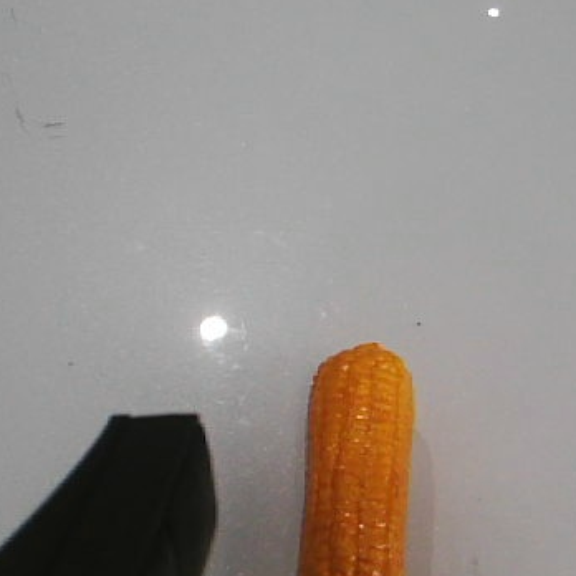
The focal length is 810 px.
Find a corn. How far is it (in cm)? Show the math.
Position in the image: (361, 409)
Edges: (305, 505), (406, 511)
Apparent span = √((406 - 305)² + (511 - 505)²) = 101 px
Actual span ≈ 3.8 cm
Depth = focal length · actual span / apparent span = 810 · 3.8 / 101 = 30.5 cm
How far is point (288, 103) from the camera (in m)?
0.481
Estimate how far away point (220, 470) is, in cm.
35.1
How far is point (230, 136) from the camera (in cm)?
46.4
